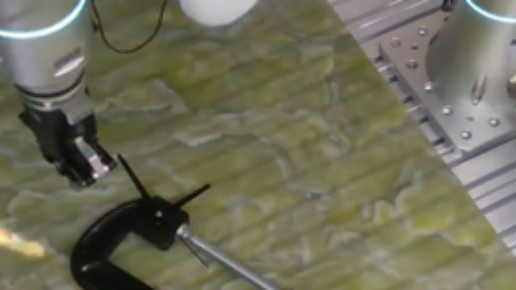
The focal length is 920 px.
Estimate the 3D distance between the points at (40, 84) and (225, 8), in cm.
20.1
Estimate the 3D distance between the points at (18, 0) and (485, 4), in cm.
60.2
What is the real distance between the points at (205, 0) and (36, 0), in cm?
13.7
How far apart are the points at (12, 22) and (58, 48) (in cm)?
5.2
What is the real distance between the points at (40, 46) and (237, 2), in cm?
17.7
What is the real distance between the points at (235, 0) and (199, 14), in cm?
3.1
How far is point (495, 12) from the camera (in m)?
1.113
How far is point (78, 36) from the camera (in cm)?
79.8
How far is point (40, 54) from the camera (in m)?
0.786
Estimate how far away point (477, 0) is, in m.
1.117
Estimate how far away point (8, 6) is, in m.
0.727
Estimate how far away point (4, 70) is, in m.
0.815
